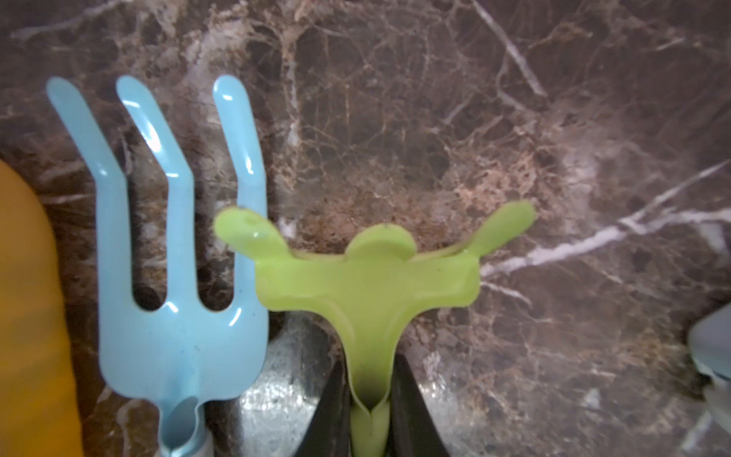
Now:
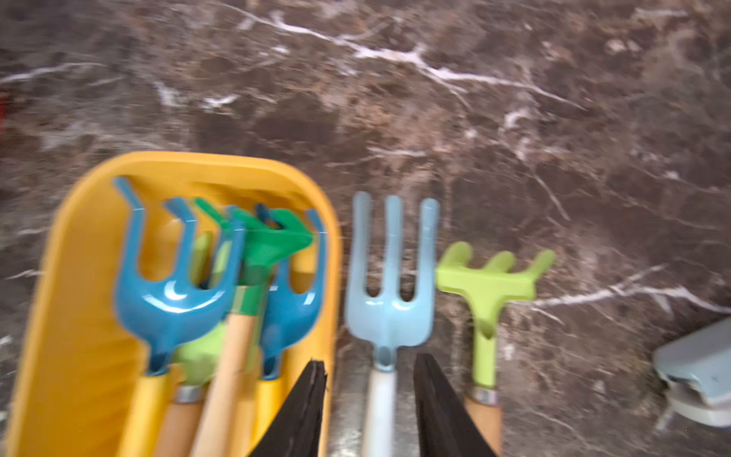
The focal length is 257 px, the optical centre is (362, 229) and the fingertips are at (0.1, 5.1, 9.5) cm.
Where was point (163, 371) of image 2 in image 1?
out of view
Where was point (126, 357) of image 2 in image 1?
out of view
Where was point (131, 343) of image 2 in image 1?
out of view
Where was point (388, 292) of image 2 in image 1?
[180, 296]
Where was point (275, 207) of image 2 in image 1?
out of view
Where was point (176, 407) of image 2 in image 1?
out of view
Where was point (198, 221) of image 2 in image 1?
out of view
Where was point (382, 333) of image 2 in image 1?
[175, 378]
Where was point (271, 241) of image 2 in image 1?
out of view
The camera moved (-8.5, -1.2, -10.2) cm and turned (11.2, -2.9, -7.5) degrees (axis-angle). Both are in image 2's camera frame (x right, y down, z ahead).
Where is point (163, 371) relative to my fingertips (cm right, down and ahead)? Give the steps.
In image 1: out of view, so can't triangulate
Estimated depth ≈ 16.6 cm
Right of the camera ≈ -12.9 cm
Down from the camera ≈ 8.6 cm
From the fingertips = (right, down, depth) - fingertips = (-12.9, 8.6, 16.6) - (0.1, 5.1, 9.5) = (-13.0, 3.5, 7.1) cm
Between the fingers? no
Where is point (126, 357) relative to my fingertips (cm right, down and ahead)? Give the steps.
In image 1: out of view, so can't triangulate
Estimated depth ≈ 18.2 cm
Right of the camera ≈ -16.8 cm
Down from the camera ≈ 8.5 cm
From the fingertips = (right, down, depth) - fingertips = (-16.8, 8.5, 18.2) - (0.1, 5.1, 9.5) = (-16.9, 3.4, 8.7) cm
Between the fingers? no
